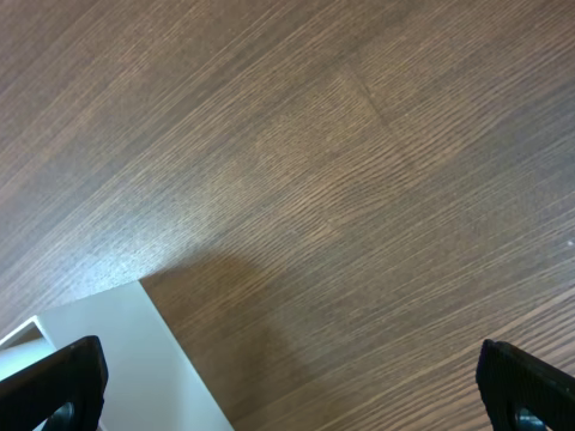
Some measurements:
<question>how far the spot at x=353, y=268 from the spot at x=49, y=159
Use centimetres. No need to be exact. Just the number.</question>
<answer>29</answer>
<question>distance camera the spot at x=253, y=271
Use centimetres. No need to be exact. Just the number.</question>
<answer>32</answer>
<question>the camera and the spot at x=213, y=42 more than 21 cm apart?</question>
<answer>yep</answer>
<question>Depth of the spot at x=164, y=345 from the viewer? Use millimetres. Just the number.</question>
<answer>317</answer>
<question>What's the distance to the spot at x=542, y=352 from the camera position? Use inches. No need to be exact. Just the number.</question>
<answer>10</answer>
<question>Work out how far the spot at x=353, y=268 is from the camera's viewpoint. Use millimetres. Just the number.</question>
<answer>294</answer>
